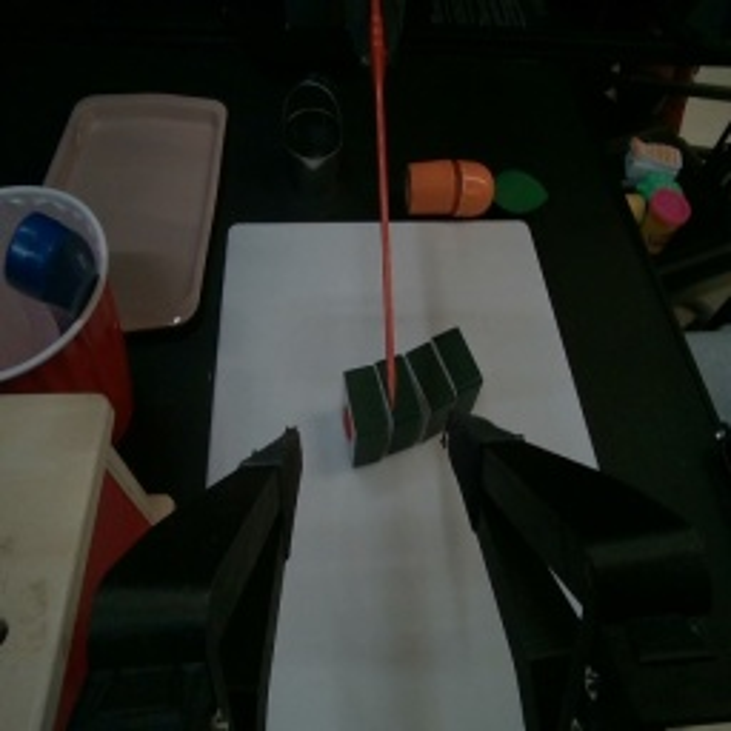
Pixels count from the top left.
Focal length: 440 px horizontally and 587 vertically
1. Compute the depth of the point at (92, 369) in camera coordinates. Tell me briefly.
About 27.5 centimeters.
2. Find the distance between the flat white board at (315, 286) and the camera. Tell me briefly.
I'd say 41.1 centimeters.
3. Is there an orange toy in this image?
Yes
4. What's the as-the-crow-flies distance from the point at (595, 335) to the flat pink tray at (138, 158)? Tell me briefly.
Somewhere around 48.5 centimeters.
